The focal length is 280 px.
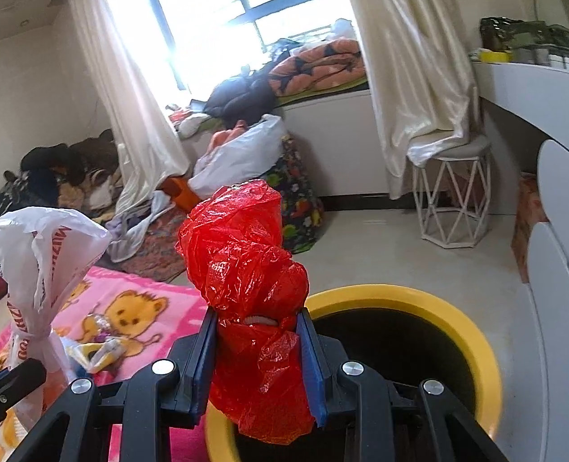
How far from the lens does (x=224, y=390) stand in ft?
0.320

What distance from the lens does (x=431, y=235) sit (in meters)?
1.120

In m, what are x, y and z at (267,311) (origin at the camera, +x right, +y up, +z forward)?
(-0.007, -0.033, 0.110)

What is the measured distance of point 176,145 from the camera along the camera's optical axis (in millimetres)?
1624

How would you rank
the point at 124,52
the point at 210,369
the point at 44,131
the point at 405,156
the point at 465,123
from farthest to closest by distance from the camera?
the point at 44,131
the point at 124,52
the point at 405,156
the point at 465,123
the point at 210,369

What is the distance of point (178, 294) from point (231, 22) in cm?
226.9

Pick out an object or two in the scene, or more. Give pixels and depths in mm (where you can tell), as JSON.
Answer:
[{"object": "yellow-rimmed black bin", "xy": [457, 316], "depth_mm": 227}, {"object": "white desk", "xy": [550, 102]}, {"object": "white wire stool", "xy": [454, 195]}, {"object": "crumpled red plastic bag", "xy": [246, 267], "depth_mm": 113}]

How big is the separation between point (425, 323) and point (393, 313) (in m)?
0.040

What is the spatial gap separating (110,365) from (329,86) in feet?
4.398

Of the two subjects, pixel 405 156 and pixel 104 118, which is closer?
pixel 405 156

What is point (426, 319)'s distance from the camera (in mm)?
256

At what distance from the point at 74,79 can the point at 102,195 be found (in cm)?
152.9

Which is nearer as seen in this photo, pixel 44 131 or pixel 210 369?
pixel 210 369

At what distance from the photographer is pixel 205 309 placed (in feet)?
1.267

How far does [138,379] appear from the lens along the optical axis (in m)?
0.064

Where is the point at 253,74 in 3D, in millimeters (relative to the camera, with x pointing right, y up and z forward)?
(-152, 869, 1338)

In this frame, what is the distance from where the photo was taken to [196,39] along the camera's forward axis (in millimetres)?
1957

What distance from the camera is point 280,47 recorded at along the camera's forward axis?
1.358 meters
